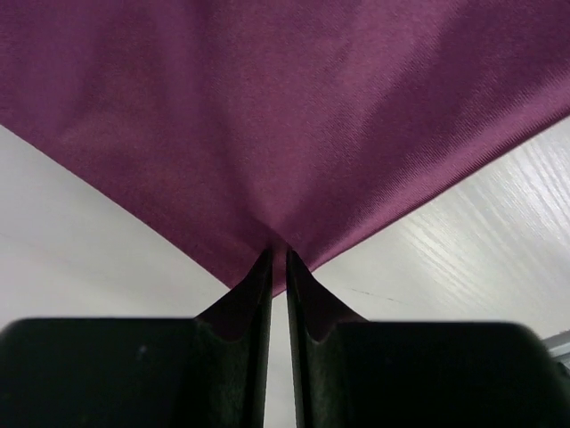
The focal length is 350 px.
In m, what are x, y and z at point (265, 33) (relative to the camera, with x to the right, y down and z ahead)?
(-0.006, -0.052, 0.100)

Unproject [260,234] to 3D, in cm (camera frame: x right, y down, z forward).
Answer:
(-1.0, 0.7, 14.4)

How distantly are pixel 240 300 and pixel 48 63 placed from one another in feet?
0.313

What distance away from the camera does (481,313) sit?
0.580 feet

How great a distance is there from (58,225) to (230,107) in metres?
0.097

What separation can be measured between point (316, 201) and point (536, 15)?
0.273ft

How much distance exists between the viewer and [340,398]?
36mm

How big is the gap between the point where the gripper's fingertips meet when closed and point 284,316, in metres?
0.049

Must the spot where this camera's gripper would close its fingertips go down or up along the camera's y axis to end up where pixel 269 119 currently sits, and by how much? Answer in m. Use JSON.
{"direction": "up", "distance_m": 0.050}

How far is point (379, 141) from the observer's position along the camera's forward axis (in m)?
0.116

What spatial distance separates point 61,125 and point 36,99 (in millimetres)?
10

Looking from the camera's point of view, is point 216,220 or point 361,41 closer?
point 361,41

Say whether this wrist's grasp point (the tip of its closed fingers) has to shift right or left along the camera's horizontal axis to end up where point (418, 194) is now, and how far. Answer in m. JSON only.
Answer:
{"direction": "right", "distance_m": 0.051}

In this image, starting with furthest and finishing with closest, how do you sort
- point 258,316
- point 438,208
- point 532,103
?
point 438,208
point 532,103
point 258,316

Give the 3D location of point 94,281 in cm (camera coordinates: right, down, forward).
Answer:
(-9.5, 3.3, 17.3)

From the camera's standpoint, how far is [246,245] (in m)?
0.149

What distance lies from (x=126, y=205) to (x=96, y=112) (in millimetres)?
39

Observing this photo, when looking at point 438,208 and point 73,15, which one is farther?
point 438,208

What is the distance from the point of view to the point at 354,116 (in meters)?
0.112

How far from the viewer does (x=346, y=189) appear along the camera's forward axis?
12.7 cm

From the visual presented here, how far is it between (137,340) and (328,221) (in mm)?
109

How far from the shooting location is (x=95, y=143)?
4.90 inches

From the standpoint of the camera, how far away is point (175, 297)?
17.9cm

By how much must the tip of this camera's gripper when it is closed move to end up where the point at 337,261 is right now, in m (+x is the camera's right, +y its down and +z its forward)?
(0.026, 0.002, 0.008)

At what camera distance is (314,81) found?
0.107m

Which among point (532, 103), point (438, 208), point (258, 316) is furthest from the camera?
point (438, 208)

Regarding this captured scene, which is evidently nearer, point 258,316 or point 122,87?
point 258,316
